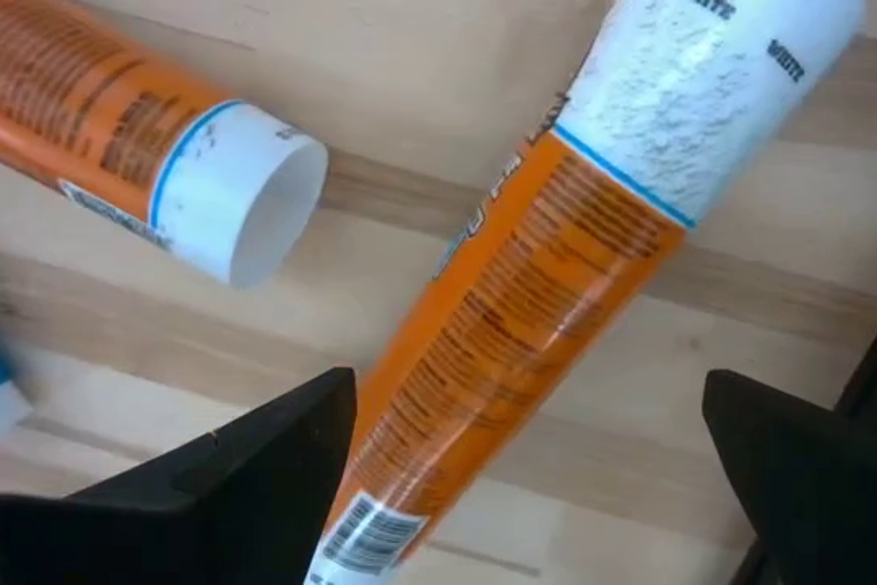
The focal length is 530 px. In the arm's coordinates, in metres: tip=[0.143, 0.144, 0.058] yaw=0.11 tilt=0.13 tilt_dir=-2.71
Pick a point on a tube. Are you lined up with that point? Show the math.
Tube: at (166, 155)
Spot straight below the gripper: (535, 339)
Error right in the image ≈ -0.091 m
Error up in the image ≈ 0.041 m
Image right, in the arm's axes = (cos(yaw), sin(yaw)) = (cos(0.11), sin(0.11)) = (0.994, 0.110)
Image up, in the arm's axes = (-sin(yaw), cos(yaw)) = (-0.110, 0.994)
Move = error right * image right + error up * image up = -0.091 * (0.994, 0.110) + 0.041 * (-0.110, 0.994) = (-0.095, 0.031) m
Target = tip + move = (0.143, 0.144) + (-0.095, 0.031) = (0.048, 0.175) m
Distance to move = sqrt((-0.095)^2 + 0.031^2) = 0.100 m
Lined up (within 0.02 m)? 0.100 >= 0.02, so no
